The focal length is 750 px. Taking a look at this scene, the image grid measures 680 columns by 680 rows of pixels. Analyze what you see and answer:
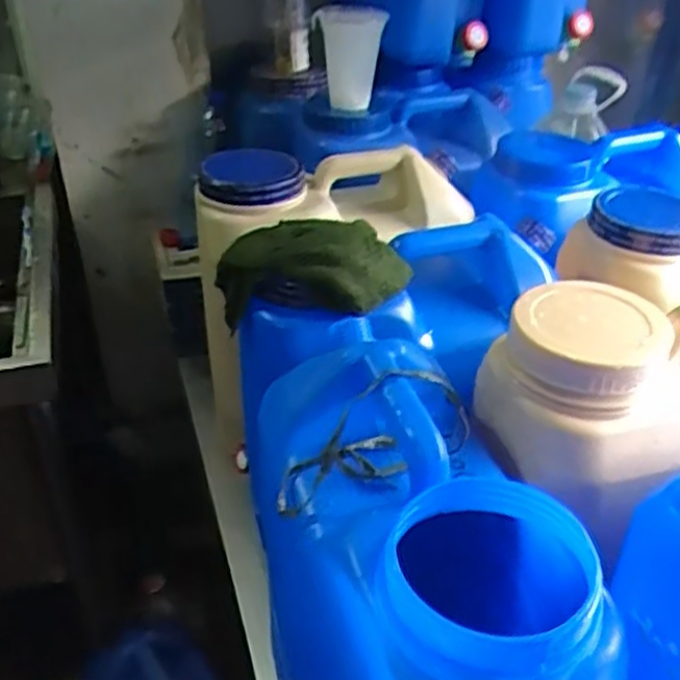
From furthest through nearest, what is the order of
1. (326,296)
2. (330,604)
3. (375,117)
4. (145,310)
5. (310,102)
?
(145,310), (310,102), (375,117), (326,296), (330,604)

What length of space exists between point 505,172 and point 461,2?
1.085 ft

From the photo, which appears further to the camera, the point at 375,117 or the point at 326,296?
the point at 375,117

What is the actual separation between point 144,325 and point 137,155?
0.925 ft

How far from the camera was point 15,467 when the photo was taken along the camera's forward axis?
0.93 meters

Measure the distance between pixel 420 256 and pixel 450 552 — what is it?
28.3cm

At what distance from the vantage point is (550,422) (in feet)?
1.86

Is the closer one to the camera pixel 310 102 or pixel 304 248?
pixel 304 248

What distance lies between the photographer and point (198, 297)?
46.93 inches

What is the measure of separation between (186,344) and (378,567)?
88.5 centimetres

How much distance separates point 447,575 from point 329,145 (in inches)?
24.83

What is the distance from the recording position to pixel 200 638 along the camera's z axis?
1.16 meters

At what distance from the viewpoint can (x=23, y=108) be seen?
1305 mm

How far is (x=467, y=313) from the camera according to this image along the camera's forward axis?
2.519ft

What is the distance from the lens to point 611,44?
1348mm

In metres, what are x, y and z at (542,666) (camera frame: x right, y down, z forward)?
(0.101, 0.164, 0.371)

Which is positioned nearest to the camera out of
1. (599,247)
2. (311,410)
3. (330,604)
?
(330,604)

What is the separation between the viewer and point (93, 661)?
105.1 centimetres

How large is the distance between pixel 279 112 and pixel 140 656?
31.90 inches

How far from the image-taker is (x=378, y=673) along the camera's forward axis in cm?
40.9

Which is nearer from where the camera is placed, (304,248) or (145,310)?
(304,248)

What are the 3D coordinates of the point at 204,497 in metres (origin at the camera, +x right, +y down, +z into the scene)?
(-0.276, 0.320, 1.526)

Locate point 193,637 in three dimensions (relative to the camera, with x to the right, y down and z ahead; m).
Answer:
(-0.227, 0.460, 1.156)
